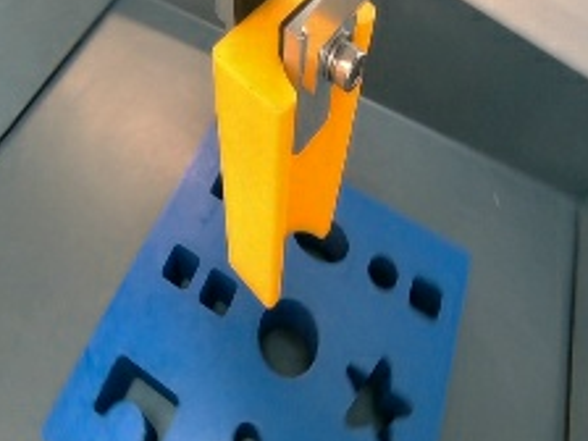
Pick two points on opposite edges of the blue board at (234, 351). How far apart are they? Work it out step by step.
Physical span ≈ 22.9 cm
Edges: (113, 304), (436, 430)
Span in the image = √((436 − 113)² + (430 − 304)²) = 347 px
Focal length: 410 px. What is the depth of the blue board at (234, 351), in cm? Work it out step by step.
Depth = focal length × physical span ÷ span in the image = 410 × 22.9 ÷ 347 = 27.1 cm
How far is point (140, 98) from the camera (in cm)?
44.3
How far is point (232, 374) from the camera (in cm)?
27.8
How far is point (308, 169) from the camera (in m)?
0.179
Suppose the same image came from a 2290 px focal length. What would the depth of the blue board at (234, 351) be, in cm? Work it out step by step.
Depth = focal length × physical span ÷ span in the image = 2290 × 22.9 ÷ 347 = 151.1 cm
